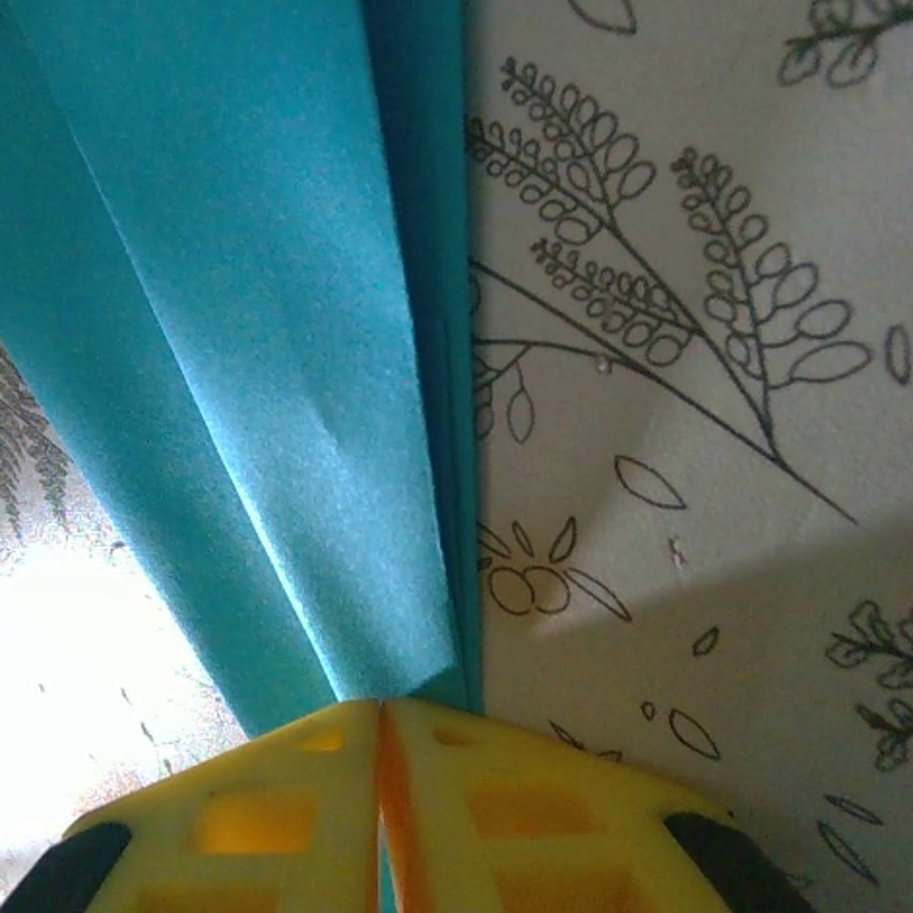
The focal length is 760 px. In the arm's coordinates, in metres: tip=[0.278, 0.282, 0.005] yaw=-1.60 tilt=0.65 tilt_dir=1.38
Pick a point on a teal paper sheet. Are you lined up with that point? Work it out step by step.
Teal paper sheet: pixel (165, 190)
Going straight down, the gripper lands at: (399, 735)
Error right in the image ≈ -0.027 m
Error up in the image ≈ 0.064 m
Image right, in the arm's axes = (cos(yaw), sin(yaw)) = (cos(-1.60), sin(-1.60)) = (-0.029, -1.000)
Image up, in the arm's axes = (-sin(yaw), cos(yaw)) = (1.000, -0.029)
Move = error right × image right + error up × image up = -0.027 × (-0.029, -1.000) + 0.064 × (1.000, -0.029) = (0.065, 0.025) m
Goal = tip + move = (0.278, 0.282) + (0.065, 0.025) = (0.343, 0.307) m
Length of the move = √(0.065² + 0.025²) = 0.070 m
Lined up (within 0.02 m)? 0.070 ≥ 0.02, so no
